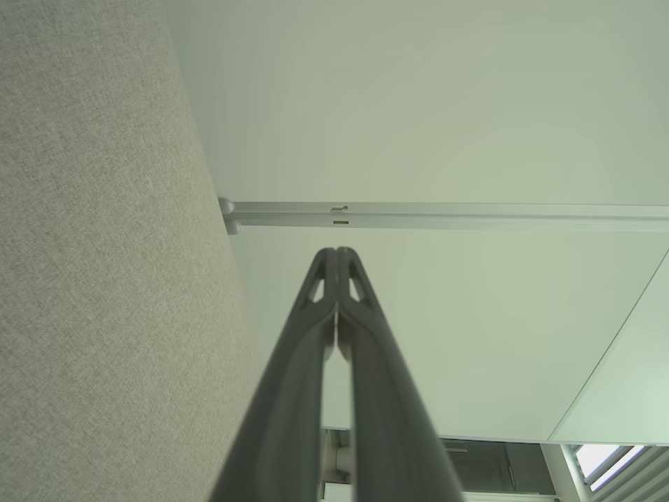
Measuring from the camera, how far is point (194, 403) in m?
0.342

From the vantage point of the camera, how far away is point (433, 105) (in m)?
0.580

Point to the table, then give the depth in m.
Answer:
(18, 278), 0.160 m

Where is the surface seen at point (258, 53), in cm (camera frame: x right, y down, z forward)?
(-12.3, -32.2, 53.8)

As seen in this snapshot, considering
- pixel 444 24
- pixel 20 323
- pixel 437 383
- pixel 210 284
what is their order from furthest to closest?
pixel 437 383 → pixel 444 24 → pixel 210 284 → pixel 20 323

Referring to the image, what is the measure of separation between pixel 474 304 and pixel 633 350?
489 mm

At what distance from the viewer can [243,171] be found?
2.226ft

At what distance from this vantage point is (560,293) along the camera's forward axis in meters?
0.832

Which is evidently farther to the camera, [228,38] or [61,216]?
[228,38]

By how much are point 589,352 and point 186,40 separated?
3.966 ft

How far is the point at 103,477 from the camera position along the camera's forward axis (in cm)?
22.0

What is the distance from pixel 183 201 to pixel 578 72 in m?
0.627

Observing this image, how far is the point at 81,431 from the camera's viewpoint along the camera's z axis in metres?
0.202

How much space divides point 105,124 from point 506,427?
144.8 cm

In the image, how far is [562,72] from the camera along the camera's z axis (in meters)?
0.539

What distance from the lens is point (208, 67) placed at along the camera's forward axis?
1.819 feet

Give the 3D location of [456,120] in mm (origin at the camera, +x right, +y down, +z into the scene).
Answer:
(213, -229, 595)

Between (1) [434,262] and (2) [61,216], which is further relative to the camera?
(1) [434,262]
